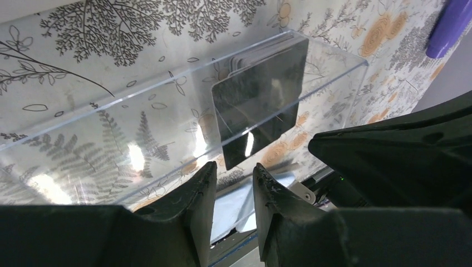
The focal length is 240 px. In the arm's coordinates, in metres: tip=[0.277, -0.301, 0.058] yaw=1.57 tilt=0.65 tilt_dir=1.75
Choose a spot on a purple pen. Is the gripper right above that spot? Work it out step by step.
Purple pen: pixel (455, 20)
Going straight down, the gripper lands at: (195, 125)
Offset right in the image ≈ 0.380 m
Offset up in the image ≈ 0.008 m
Image right, in the arm's axes = (cos(yaw), sin(yaw)) = (cos(1.57), sin(1.57)) = (0.001, 1.000)
Image up, in the arm's axes = (-sin(yaw), cos(yaw)) = (-1.000, 0.001)
Move = offset right · image right + offset up · image up = 0.380 · (0.001, 1.000) + 0.008 · (-1.000, 0.001) = (-0.008, 0.380) m
New position = tip + move = (0.277, -0.301) + (-0.008, 0.380) = (0.269, 0.079) m
Distance to move = √((-0.008)² + 0.380²) = 0.380 m
Lined up (within 0.02 m)? 0.380 ≥ 0.02, so no
